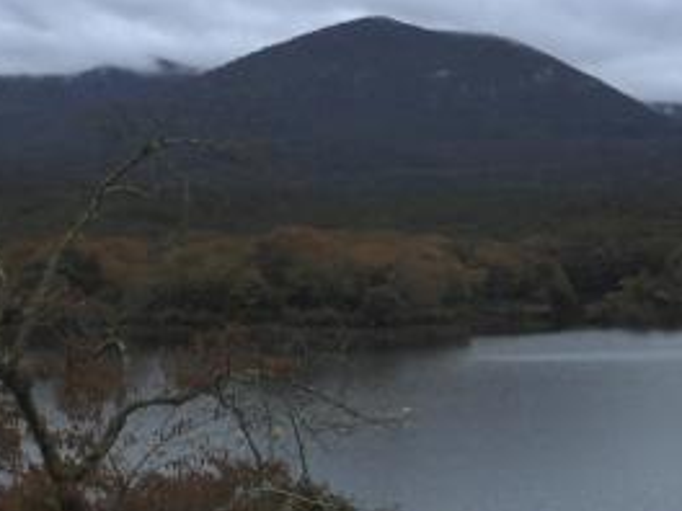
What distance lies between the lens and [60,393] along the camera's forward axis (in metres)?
10.7

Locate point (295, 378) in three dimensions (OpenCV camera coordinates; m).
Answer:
(-0.20, 0.53, 7.74)

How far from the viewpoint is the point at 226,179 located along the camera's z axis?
8.11 m

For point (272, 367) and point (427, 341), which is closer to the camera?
point (272, 367)

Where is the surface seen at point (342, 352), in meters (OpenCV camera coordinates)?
(0.01, 0.45, 8.18)

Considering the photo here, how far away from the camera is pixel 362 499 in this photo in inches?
1240

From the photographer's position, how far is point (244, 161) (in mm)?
6908

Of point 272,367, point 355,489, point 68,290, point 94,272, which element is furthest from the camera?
point 94,272

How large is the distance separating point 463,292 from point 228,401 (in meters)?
73.1

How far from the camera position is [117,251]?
250 ft

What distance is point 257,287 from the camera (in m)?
72.9

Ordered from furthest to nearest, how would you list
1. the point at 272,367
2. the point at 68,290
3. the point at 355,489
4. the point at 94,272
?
the point at 94,272, the point at 355,489, the point at 68,290, the point at 272,367

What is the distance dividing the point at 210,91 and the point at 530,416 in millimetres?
35544

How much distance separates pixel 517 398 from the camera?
160ft

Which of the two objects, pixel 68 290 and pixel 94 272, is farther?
pixel 94 272

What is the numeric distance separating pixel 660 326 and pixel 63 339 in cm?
6970

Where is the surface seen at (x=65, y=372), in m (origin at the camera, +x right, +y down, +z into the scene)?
(-1.56, 0.66, 10.15)

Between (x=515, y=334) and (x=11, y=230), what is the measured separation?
2154cm

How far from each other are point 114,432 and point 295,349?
1.75 metres

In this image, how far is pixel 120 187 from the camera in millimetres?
7040

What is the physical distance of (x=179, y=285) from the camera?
230ft

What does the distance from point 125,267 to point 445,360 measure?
55.6ft
